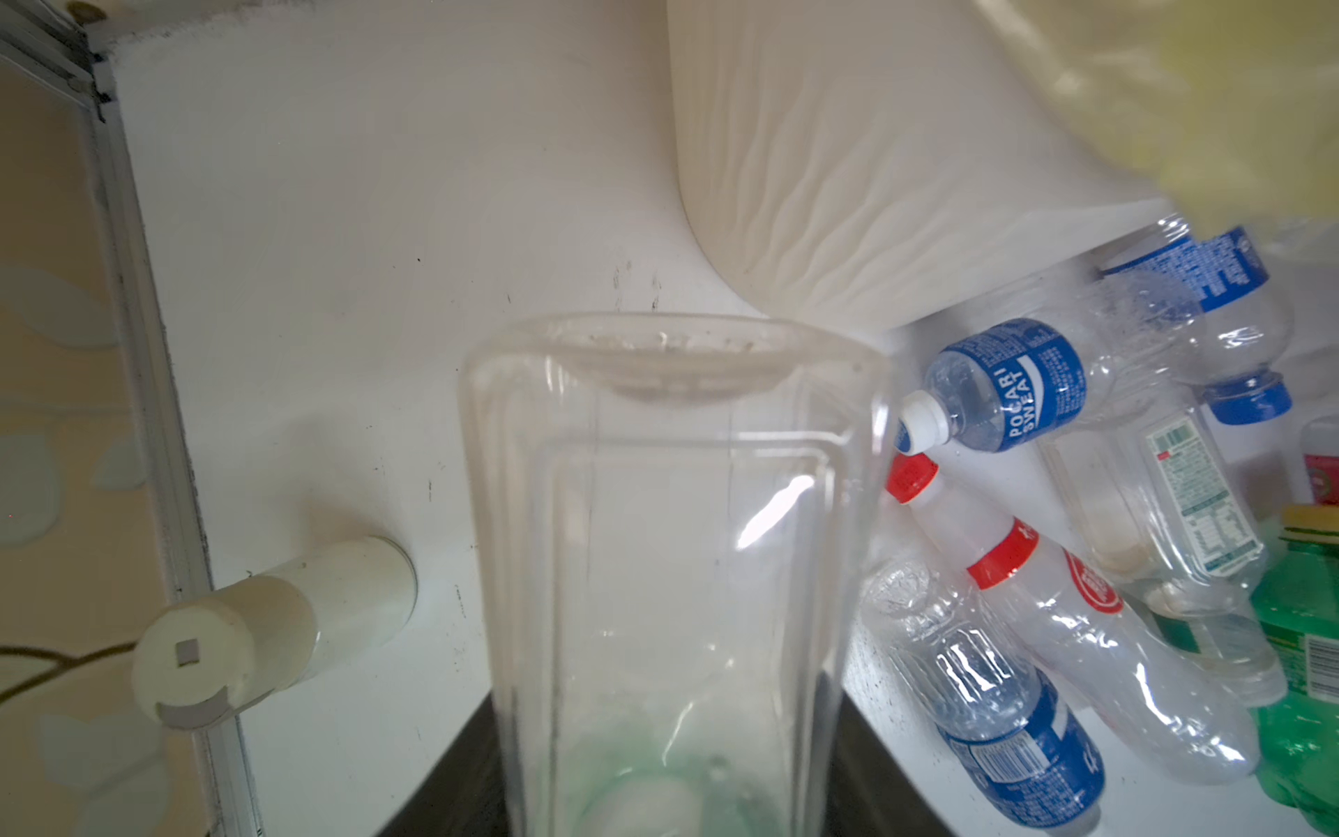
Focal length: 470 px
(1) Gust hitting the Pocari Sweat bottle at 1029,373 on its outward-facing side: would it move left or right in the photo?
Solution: Left.
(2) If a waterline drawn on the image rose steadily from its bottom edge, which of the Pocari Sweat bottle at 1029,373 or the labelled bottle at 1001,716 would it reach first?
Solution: The labelled bottle.
